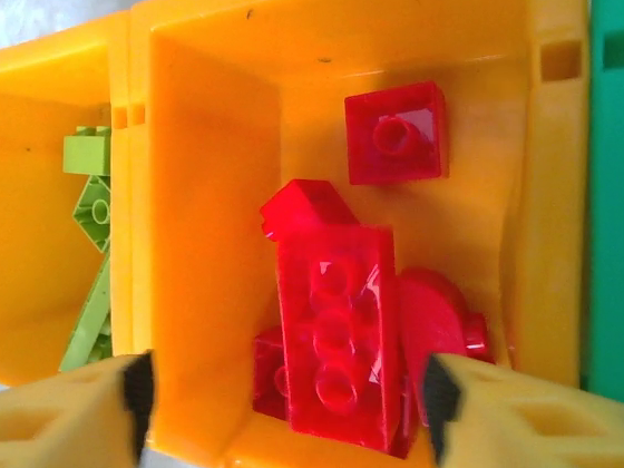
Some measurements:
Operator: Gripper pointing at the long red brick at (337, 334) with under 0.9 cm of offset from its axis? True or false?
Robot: False
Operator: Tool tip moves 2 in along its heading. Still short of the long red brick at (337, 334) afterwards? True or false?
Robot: False
